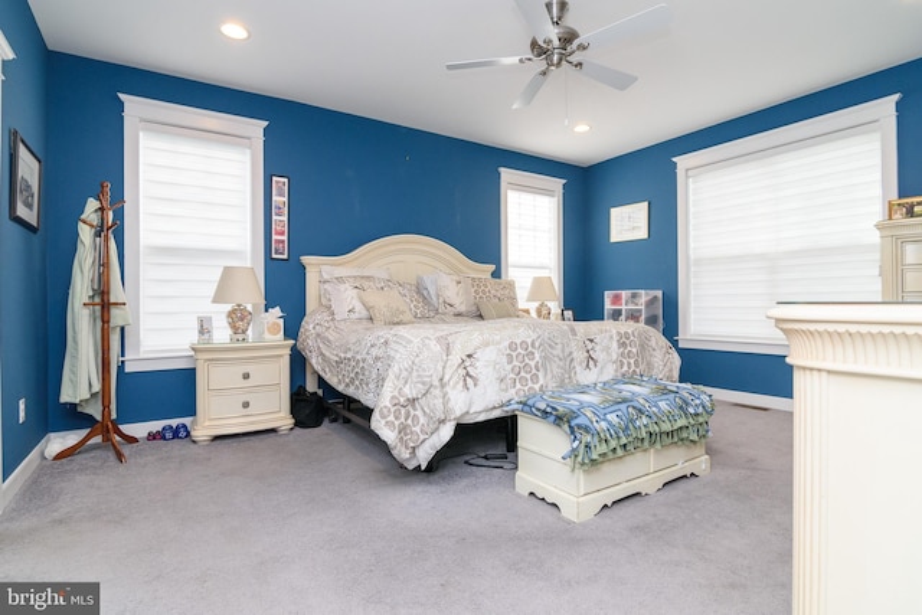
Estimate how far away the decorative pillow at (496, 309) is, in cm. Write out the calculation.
Opposite edges: (478, 310), (517, 308)
Real size ≈ 35.4 cm
Size in pixels = sqrt((517 - 478)^2 + (310 - 308)^2) = 39 px
Focal length ≈ 470 px
Distance from the camera = focal length * real size / size in pixels = 470 * 35.4 / 39 = 426.6 cm
